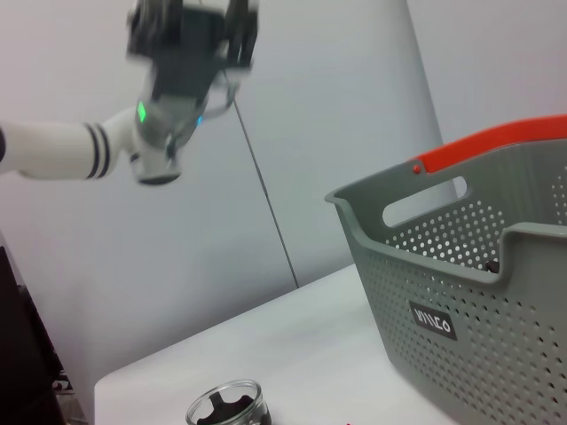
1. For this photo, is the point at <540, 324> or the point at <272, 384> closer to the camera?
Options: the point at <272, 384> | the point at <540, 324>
the point at <540, 324>
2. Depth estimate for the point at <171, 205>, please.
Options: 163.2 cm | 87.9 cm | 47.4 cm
87.9 cm
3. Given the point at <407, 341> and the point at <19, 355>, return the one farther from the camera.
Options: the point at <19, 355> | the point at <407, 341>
the point at <19, 355>
